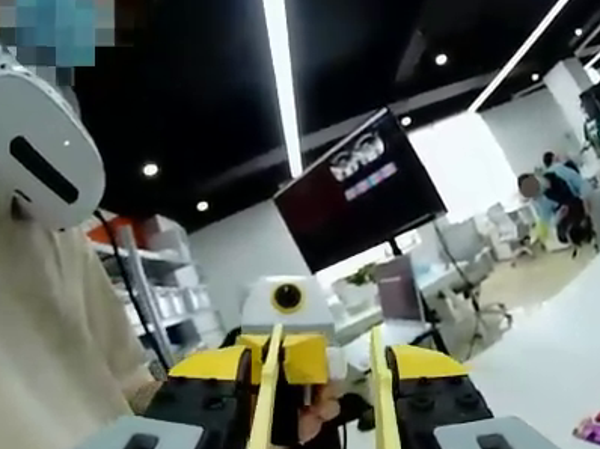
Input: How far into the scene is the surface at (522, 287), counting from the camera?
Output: The depth is 2.84 metres.
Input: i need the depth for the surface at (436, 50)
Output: Its depth is about 3.30 metres.
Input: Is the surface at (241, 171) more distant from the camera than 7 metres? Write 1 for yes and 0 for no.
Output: 0
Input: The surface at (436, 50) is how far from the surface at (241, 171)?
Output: Best guess: 3.00 metres.
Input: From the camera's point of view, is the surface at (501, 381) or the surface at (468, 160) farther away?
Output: The surface at (468, 160), I'd say.
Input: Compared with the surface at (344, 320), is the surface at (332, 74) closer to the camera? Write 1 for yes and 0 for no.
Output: 0
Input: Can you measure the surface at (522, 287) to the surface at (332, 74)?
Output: Looks like 3.21 metres.
